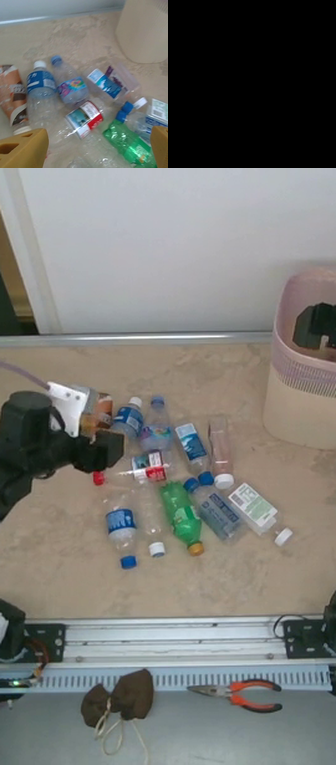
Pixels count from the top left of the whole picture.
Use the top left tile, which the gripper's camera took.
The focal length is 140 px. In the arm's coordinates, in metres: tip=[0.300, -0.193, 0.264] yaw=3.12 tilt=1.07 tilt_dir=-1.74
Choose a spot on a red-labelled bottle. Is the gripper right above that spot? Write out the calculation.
Red-labelled bottle: at (84, 119)
Where the gripper would land: (68, 160)
Offset right in the picture ≈ 0.019 m
Offset up in the picture ≈ 0.071 m
Picture right, in the arm's axes = (cos(yaw), sin(yaw)) = (cos(3.12), sin(3.12)) = (-1.000, 0.022)
Picture up, in the arm's axes = (-sin(yaw), cos(yaw)) = (-0.022, -1.000)
Move = offset right × picture right + offset up × picture up = 0.019 × (-1.000, 0.022) + 0.071 × (-0.022, -1.000) = (-0.021, -0.071) m
New position = tip + move = (0.300, -0.193) + (-0.021, -0.071) = (0.279, -0.264) m
Length of the move = √((-0.021)² + (-0.071)²) = 0.074 m
Lined up (within 0.02 m)? 0.074 ≥ 0.02, so no
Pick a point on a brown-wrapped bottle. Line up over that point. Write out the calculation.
Brown-wrapped bottle: at (9, 95)
Where the gripper would land: (68, 160)
Offset right in the picture ≈ -0.140 m
Offset up in the picture ≈ 0.111 m
Picture right, in the arm's axes = (cos(yaw), sin(yaw)) = (cos(3.12), sin(3.12)) = (-1.000, 0.022)
Picture up, in the arm's axes = (-sin(yaw), cos(yaw)) = (-0.022, -1.000)
Move = offset right × picture right + offset up × picture up = -0.140 × (-1.000, 0.022) + 0.111 × (-0.022, -1.000) = (0.138, -0.114) m
New position = tip + move = (0.300, -0.193) + (0.138, -0.114) = (0.438, -0.307) m
Length of the move = √(0.138² + (-0.114)²) = 0.179 m
Already lined up (within 0.02 m)? 0.179 ≥ 0.02, so no
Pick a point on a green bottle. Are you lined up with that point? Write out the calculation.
Green bottle: at (131, 145)
Where the gripper would land: (68, 160)
Offset right in the picture ≈ 0.125 m
Offset up in the picture ≈ 0.029 m
Picture right, in the arm's axes = (cos(yaw), sin(yaw)) = (cos(3.12), sin(3.12)) = (-1.000, 0.022)
Picture up, in the arm's axes = (-sin(yaw), cos(yaw)) = (-0.022, -1.000)
Move = offset right × picture right + offset up × picture up = 0.125 × (-1.000, 0.022) + 0.029 × (-0.022, -1.000) = (-0.126, -0.026) m
New position = tip + move = (0.300, -0.193) + (-0.126, -0.026) = (0.174, -0.219) m
Length of the move = √((-0.126)² + (-0.026)²) = 0.129 m
Lined up (within 0.02 m)? 0.129 ≥ 0.02, so no
